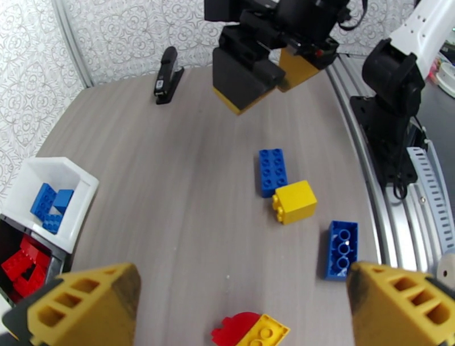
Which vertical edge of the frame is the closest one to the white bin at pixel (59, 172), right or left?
left

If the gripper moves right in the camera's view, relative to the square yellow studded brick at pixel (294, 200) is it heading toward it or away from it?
toward it

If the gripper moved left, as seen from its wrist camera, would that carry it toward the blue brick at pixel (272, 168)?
no

